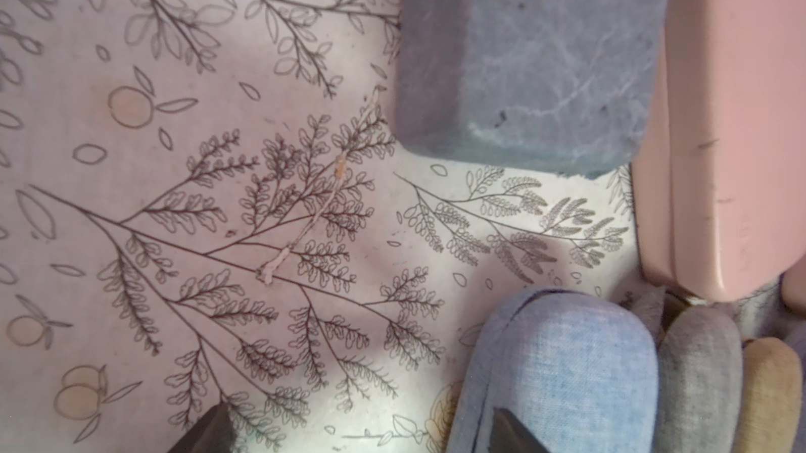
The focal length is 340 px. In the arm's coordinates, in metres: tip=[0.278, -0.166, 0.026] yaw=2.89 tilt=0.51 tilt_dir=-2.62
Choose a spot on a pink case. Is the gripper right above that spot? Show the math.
Pink case: pixel (725, 230)
Spot straight below the gripper: (351, 385)
Error right in the image ≈ 0.131 m
Error up in the image ≈ 0.044 m
Image right, in the arm's axes = (cos(yaw), sin(yaw)) = (cos(2.89), sin(2.89)) = (-0.969, 0.249)
Image up, in the arm's axes = (-sin(yaw), cos(yaw)) = (-0.249, -0.969)
Move = error right · image right + error up · image up = 0.131 · (-0.969, 0.249) + 0.044 · (-0.249, -0.969) = (-0.138, -0.010) m
New position = tip + move = (0.278, -0.166) + (-0.138, -0.010) = (0.140, -0.176) m
Distance to move = √((-0.138)² + (-0.010)²) = 0.138 m
Lined up (within 0.02 m)? 0.138 ≥ 0.02, so no
